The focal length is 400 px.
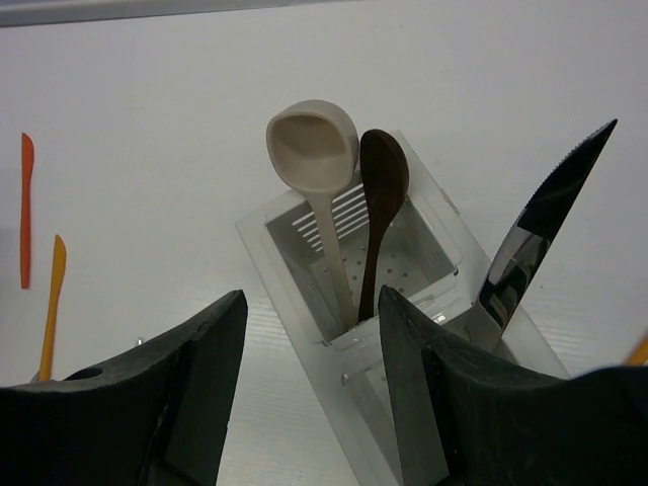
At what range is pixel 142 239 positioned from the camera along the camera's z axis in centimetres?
38.6

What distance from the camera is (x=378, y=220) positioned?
22.4 cm

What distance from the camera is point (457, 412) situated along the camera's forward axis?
61 millimetres

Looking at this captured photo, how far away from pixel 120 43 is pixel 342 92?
28.1 cm

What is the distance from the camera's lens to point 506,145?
33.9 centimetres

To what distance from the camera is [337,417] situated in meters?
0.187

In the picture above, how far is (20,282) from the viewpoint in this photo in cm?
40.0

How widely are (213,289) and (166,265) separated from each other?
54 mm

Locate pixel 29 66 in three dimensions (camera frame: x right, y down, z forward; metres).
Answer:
(-0.361, -0.219, 0.482)

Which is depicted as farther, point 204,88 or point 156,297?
point 204,88

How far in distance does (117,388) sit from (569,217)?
0.340 m

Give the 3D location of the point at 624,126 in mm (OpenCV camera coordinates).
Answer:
(244, -98, 323)

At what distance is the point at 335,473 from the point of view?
0.978ft

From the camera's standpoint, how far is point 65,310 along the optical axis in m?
0.382

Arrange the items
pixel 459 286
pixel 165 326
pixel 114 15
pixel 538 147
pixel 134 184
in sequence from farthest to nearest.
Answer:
pixel 114 15
pixel 134 184
pixel 165 326
pixel 538 147
pixel 459 286

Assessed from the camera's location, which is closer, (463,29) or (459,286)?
(459,286)

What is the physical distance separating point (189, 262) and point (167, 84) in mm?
206

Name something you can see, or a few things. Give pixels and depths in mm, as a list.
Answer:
- beige spoon (312,152): 201 mm
- silver-bladed knife (537,228): 153 mm
- dark brown spoon (384,177): 202 mm
